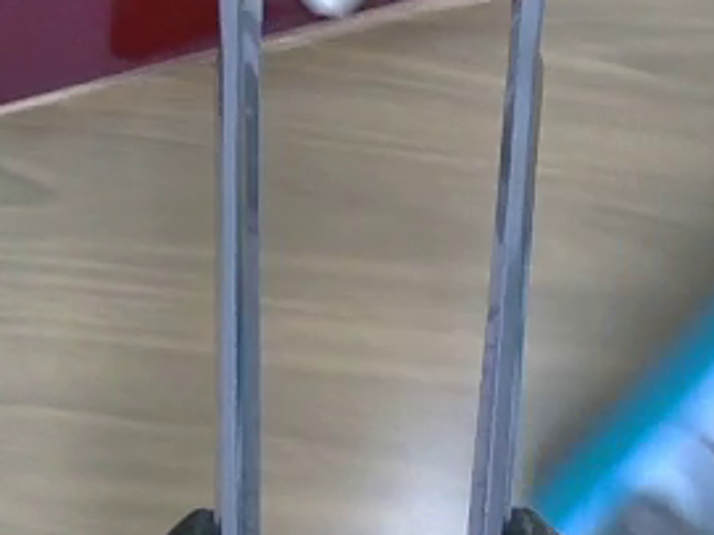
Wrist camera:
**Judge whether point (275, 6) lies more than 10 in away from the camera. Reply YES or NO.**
YES

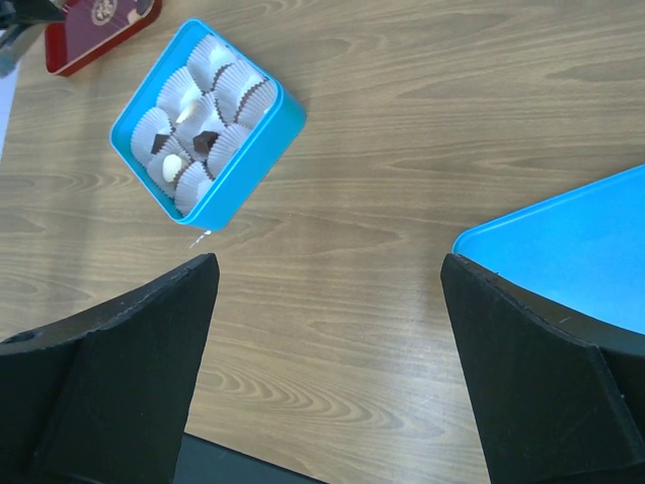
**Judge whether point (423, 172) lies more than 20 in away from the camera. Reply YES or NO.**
NO

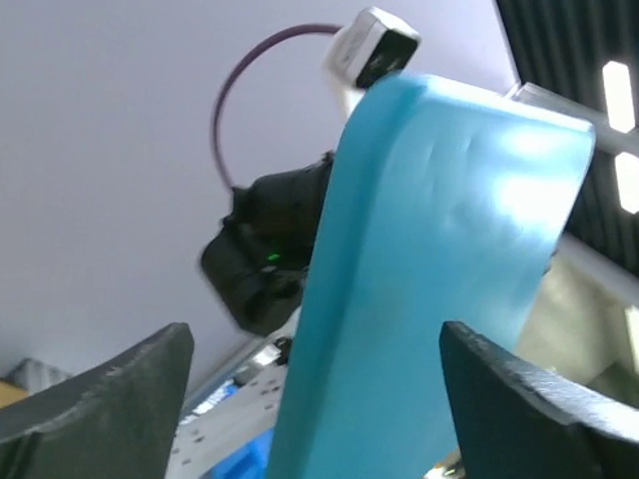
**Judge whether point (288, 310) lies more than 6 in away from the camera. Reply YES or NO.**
YES

